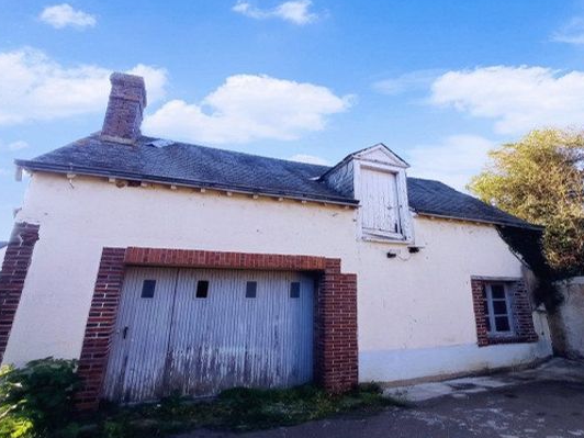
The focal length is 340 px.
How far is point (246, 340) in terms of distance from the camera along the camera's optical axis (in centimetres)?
648

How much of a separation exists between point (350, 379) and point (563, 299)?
6330 millimetres

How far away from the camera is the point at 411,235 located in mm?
7642

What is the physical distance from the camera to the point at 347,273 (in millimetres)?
6972

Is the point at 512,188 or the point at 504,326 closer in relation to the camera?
the point at 504,326

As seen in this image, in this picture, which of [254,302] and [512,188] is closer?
[254,302]

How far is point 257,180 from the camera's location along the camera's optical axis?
25.0ft

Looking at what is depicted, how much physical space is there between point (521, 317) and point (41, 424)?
977 centimetres

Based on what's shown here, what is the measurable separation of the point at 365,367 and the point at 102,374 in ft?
14.8

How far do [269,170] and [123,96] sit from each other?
3.95m

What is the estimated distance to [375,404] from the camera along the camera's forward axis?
565cm

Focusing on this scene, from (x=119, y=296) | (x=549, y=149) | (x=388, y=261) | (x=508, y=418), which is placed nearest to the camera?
(x=508, y=418)

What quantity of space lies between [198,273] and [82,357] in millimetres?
2064

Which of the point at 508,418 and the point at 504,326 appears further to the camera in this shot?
the point at 504,326

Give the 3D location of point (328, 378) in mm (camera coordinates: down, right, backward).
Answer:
(2956, 704, -6212)

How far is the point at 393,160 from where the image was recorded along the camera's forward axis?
8.24 meters

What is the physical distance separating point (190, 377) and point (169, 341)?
714mm

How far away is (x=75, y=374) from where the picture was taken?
197 inches

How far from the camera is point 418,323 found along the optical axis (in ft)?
23.6

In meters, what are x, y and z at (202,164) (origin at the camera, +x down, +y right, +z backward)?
(-1.28, -2.04, -8.14)

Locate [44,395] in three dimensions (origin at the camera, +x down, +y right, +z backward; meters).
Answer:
(2.24, -3.10, -4.62)

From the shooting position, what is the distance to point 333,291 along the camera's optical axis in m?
6.75

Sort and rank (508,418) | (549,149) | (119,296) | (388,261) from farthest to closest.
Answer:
(549,149) → (388,261) → (119,296) → (508,418)
